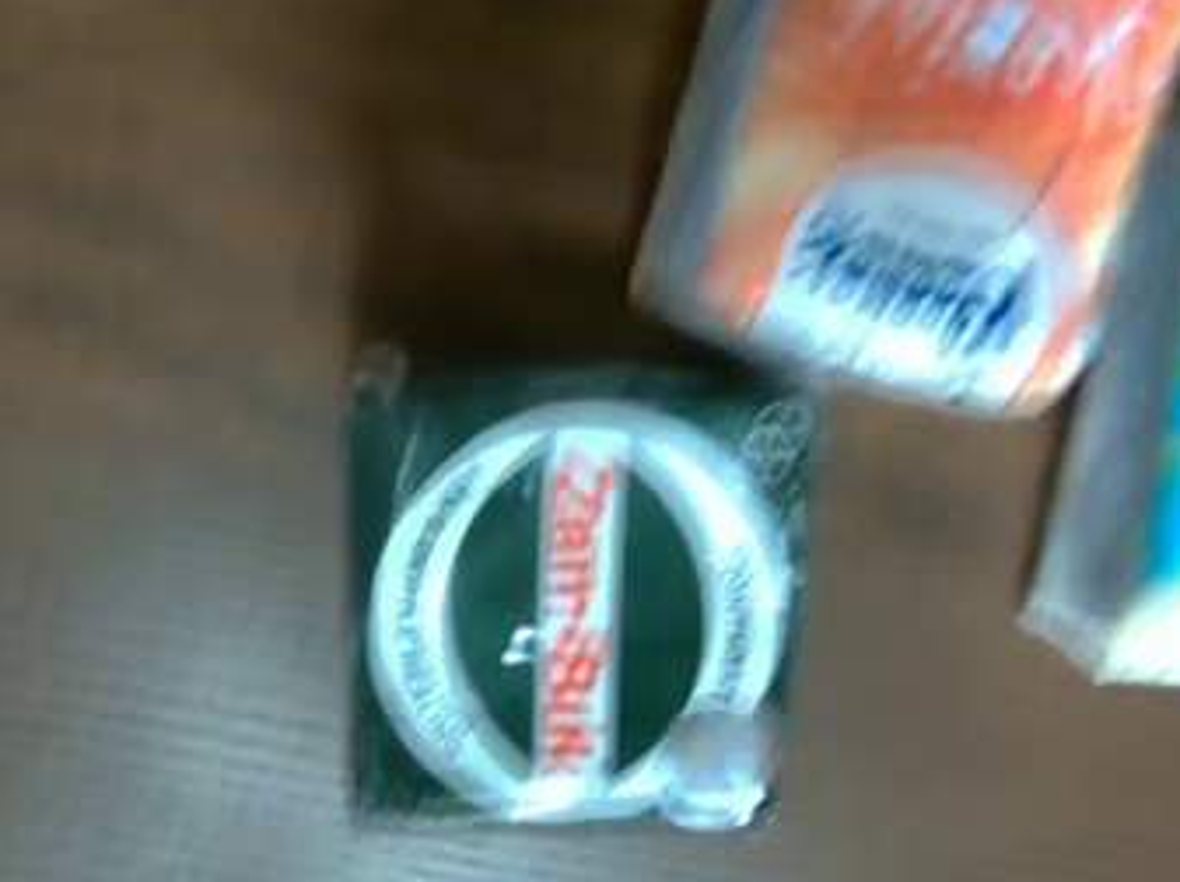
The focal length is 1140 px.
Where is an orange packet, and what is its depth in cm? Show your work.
Location: (940, 68)
Edges: (700, 60), (1133, 186)
Span in pixels = √((1133 − 700)² + (186 − 60)²) = 451 px
Physical span ≈ 5.4 cm
Distance from the camera = focal length × physical span / span in pixels = 1140 × 5.4 / 451 = 13.6 cm
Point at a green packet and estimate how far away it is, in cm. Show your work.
Location: (579, 495)
Edges: (570, 820), (585, 369)
Span in pixels = √((585 − 570)² + (820 − 369)²) = 451 px
Physical span ≈ 6.1 cm
Distance from the camera = focal length × physical span / span in pixels = 1140 × 6.1 / 451 = 15.4 cm
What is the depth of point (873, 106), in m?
0.134
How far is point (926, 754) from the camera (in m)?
0.183
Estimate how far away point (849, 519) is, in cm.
17.4
